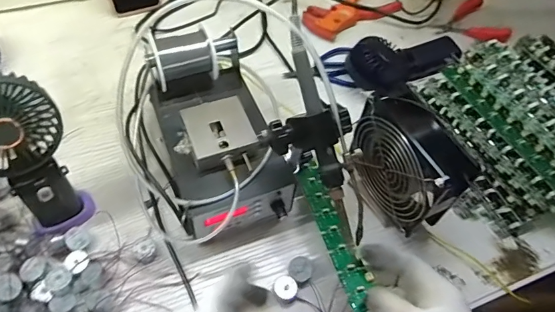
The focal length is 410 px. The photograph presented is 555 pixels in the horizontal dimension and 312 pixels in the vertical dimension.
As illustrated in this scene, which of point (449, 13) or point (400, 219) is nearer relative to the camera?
point (400, 219)

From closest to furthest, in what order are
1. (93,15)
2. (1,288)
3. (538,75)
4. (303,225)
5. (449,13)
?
(1,288), (303,225), (538,75), (93,15), (449,13)

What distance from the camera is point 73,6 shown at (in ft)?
1.97

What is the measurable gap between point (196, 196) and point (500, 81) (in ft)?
1.26

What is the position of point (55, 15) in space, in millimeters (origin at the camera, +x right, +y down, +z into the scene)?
(-332, -212, 589)

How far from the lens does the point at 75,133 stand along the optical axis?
502mm

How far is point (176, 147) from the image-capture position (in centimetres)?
41.6

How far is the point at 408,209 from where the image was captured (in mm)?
414

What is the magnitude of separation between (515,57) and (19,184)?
0.57 metres

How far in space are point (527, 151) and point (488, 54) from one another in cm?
12.9

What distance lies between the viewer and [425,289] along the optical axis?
0.37m

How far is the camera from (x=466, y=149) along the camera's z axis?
0.50 meters

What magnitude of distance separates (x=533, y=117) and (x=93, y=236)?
0.50 meters

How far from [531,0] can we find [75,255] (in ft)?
2.79

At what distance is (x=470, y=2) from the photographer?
716 millimetres

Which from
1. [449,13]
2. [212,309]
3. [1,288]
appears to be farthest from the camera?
[449,13]

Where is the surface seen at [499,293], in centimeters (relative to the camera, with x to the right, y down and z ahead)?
(22.3, 13.9, 43.2)

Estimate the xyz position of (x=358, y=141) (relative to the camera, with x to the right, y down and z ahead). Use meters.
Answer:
(0.088, -0.017, 0.454)

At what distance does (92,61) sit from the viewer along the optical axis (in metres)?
0.57

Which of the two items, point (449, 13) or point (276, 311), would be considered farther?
point (449, 13)

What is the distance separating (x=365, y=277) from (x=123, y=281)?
0.23 m

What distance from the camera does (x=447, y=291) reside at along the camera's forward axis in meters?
0.36

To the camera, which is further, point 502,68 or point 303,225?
point 502,68
